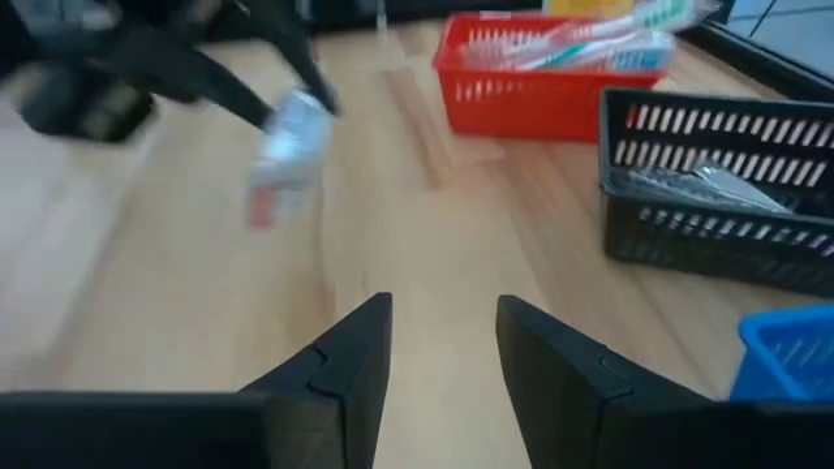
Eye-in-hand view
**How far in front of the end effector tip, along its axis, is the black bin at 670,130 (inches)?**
Roughly 6.8 inches ahead of the tips.

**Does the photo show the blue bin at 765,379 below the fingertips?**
Yes.

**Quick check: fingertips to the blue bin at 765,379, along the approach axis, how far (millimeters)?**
Roughly 7 millimeters.

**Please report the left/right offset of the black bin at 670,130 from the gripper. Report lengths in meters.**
Estimate: 0.148 meters to the right.

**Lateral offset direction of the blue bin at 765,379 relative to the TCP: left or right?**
Should be right.

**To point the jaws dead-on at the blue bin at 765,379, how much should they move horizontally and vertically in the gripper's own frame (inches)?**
Shift 3.7 inches to the right and 1.1 inches down.

